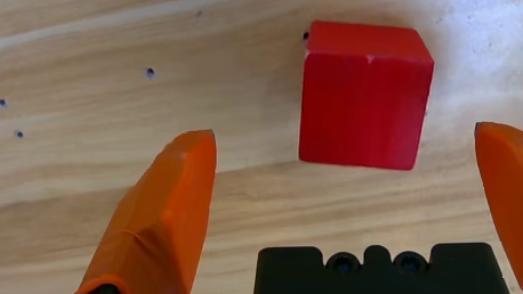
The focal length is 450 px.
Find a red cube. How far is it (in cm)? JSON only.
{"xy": [367, 84], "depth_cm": 14.0}
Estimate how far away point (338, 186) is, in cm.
20.6
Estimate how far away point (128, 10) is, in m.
0.17
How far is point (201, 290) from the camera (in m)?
0.24
